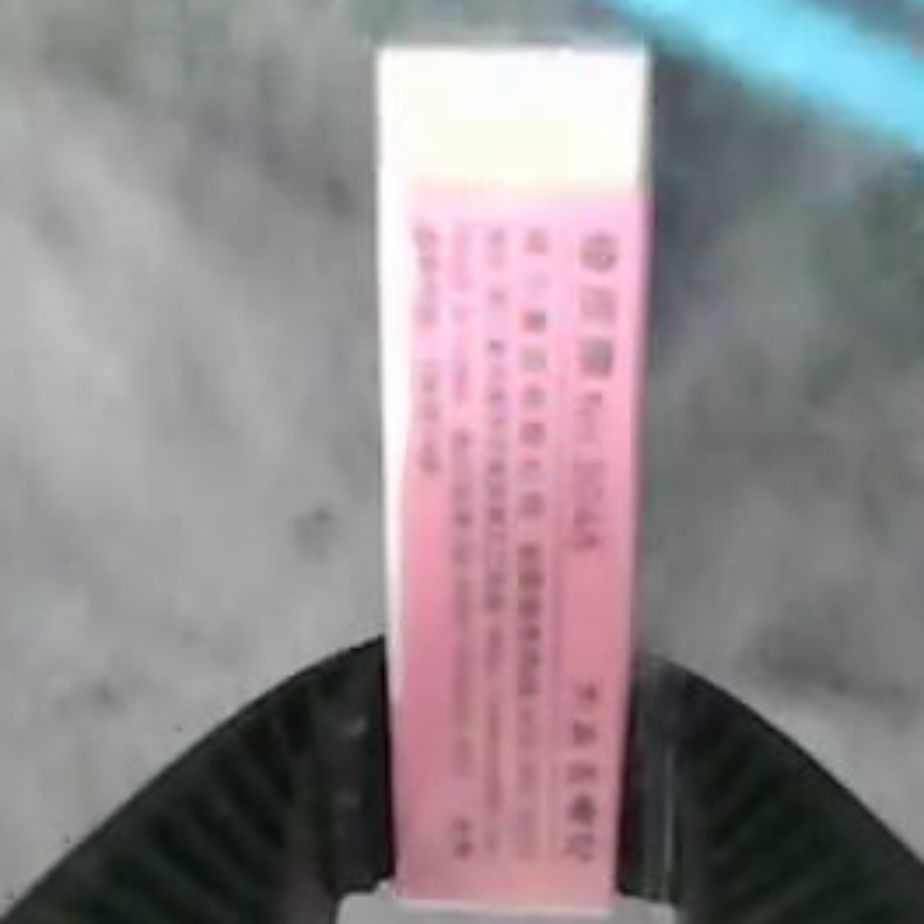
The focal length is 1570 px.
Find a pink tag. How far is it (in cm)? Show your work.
Position in the image: (512, 456)
Edge pixels: (384, 480), (640, 477)
Apparent size = sqrt((640 - 384)^2 + (480 - 477)^2) = 256 px
True size: about 1.8 cm
Depth = focal length * true size / apparent size = 1570 * 1.8 / 256 = 11.0 cm
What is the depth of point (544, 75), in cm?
10.2
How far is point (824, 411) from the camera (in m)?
0.140
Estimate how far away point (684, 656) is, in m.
0.150
